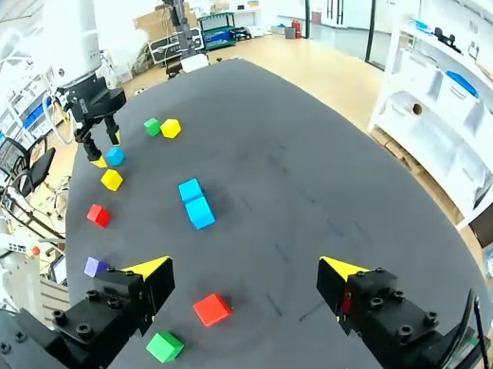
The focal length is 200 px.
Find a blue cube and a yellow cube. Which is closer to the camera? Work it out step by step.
Blue cube: pixel (199, 211), depth: about 26.5 cm
Yellow cube: pixel (112, 178), depth: about 32.4 cm
Depths: 26.5 < 32.4
Answer: blue cube
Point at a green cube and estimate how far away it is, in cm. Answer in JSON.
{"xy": [165, 347], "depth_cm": 16.0}
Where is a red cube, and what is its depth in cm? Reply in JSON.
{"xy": [211, 309], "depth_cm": 19.0}
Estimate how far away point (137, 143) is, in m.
0.417
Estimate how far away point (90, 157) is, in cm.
29.7
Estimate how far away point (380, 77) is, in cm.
214.5
